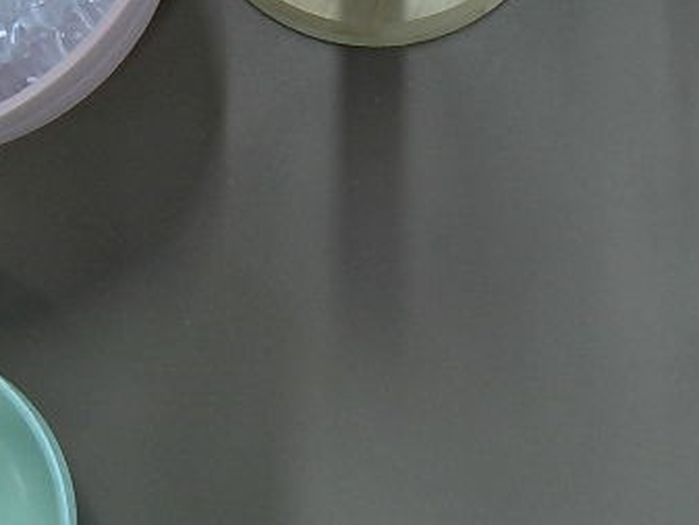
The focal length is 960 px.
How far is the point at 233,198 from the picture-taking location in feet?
1.219

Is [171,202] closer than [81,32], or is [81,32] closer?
[81,32]

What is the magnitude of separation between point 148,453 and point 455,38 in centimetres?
19.9

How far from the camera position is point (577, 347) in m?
0.362

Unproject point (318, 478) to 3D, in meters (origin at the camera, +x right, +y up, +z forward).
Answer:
(-0.012, -0.081, 0.360)

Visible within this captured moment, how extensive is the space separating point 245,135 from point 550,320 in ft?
0.450

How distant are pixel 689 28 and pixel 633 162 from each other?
0.058m

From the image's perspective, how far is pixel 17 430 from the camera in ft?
1.128

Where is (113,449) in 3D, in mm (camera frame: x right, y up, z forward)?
(-89, -71, 365)

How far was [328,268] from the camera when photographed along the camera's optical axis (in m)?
0.368

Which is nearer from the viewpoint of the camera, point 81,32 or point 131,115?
point 81,32

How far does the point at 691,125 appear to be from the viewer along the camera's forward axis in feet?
1.211

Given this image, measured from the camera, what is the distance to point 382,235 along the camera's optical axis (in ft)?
1.208

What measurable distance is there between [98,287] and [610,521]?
0.213 m

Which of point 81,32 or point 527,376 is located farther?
point 527,376

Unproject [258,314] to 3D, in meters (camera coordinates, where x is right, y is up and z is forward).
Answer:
(-0.035, -0.020, 0.367)

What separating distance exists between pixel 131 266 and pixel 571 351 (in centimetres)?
17.1

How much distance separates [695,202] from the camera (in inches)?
14.40

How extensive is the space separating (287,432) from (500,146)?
0.137 meters

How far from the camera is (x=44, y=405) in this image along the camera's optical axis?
368 mm

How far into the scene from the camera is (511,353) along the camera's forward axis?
0.362 m
